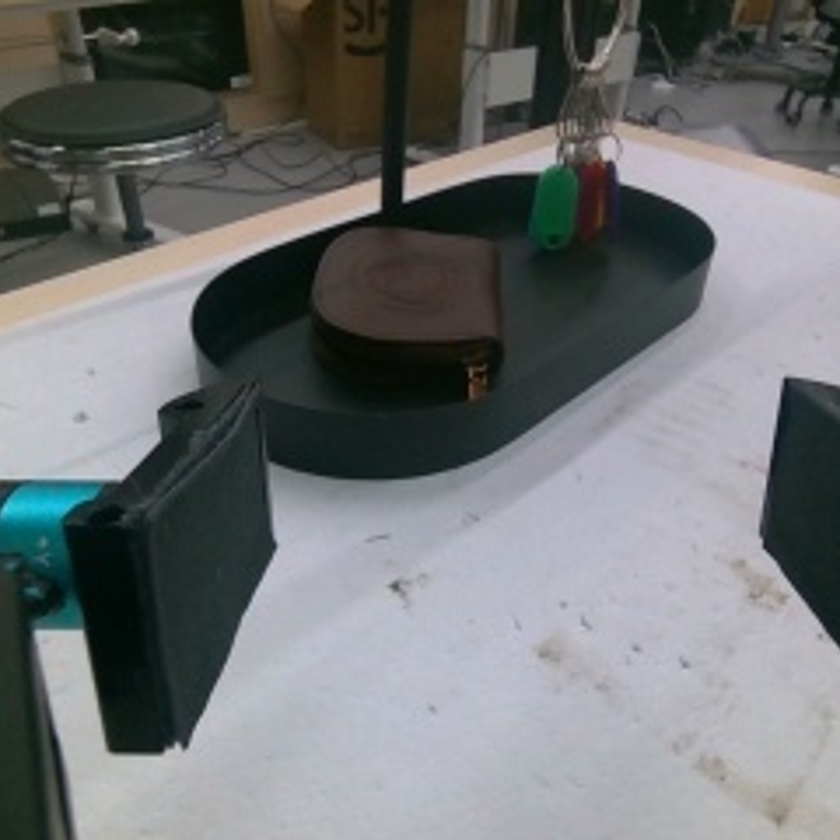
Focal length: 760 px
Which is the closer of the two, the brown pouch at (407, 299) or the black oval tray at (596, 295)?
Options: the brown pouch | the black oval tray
the brown pouch
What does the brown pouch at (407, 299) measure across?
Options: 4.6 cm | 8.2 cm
8.2 cm
